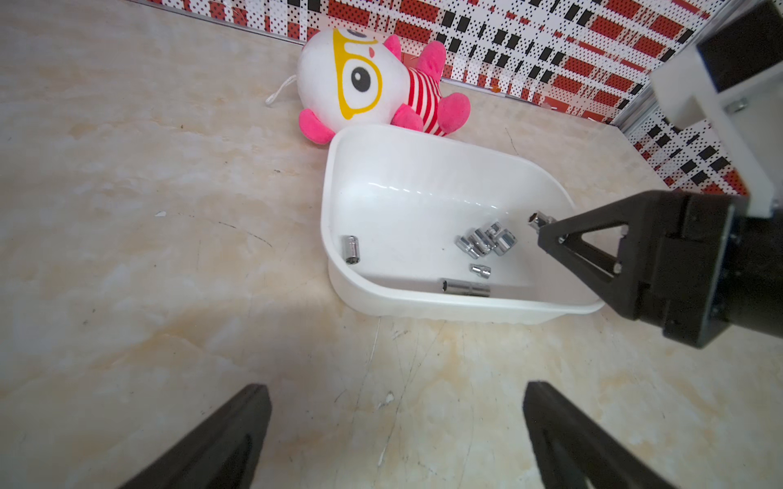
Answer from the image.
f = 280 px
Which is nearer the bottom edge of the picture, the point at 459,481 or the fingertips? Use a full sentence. The point at 459,481 is nearer the bottom of the picture than the fingertips.
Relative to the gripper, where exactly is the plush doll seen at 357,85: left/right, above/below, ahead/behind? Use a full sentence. My fingers reach the plush doll once I move 3.8 cm to the left, 9.4 cm up and 24.8 cm forward.
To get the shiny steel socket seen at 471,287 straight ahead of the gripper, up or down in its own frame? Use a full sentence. In the gripper frame, the vertical direction toward the shiny steel socket seen at 471,287 is down.
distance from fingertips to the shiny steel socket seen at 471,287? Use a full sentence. The Euclidean distance from the gripper fingertips to the shiny steel socket seen at 471,287 is 18.0 cm.
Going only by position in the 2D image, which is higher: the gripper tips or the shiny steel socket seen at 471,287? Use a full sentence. The shiny steel socket seen at 471,287 is higher in the 2D image.
